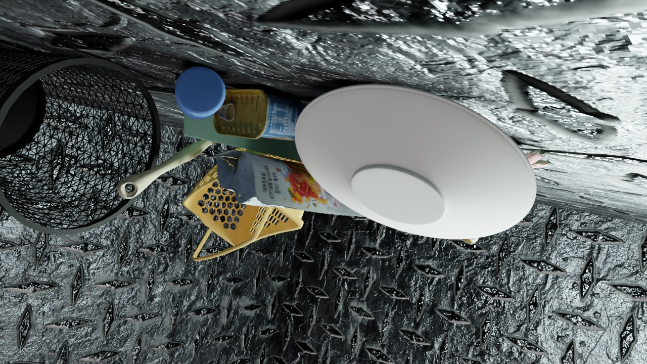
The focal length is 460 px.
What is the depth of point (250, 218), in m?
0.626
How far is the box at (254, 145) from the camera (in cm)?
63.7
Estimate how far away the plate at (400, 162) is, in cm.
43.6
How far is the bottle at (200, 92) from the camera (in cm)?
50.8
